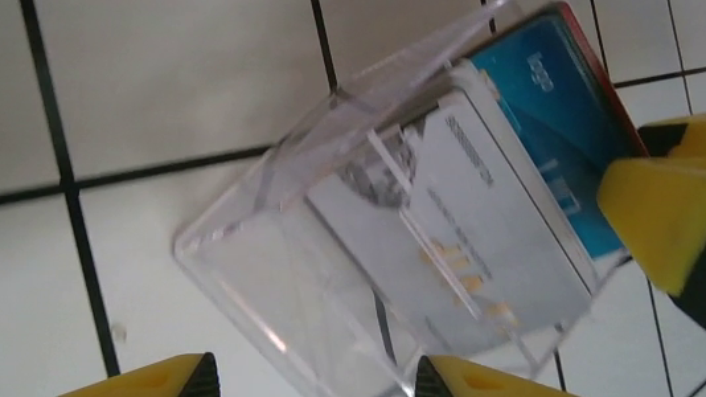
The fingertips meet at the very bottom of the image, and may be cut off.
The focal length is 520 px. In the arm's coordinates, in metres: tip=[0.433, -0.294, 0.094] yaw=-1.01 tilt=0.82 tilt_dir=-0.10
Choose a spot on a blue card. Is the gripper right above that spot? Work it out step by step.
Blue card: pixel (550, 119)
Spot straight below the gripper: (171, 332)
Gap right in the picture ~ 0.090 m
Gap up in the picture ~ 0.065 m
Picture right, in the arm's axes = (cos(yaw), sin(yaw)) = (cos(-1.01), sin(-1.01)) = (0.532, -0.847)
Picture up, in the arm's axes = (-sin(yaw), cos(yaw)) = (0.847, 0.532)
Move = gap right * picture right + gap up * picture up = 0.090 * (0.532, -0.847) + 0.065 * (0.847, 0.532) = (0.103, -0.042) m
Goal = tip + move = (0.433, -0.294) + (0.103, -0.042) = (0.536, -0.336) m
Distance to move = sqrt(0.103**2 + (-0.042)**2) = 0.111 m
Lined up (within 0.02 m)? 0.111 >= 0.02, so no
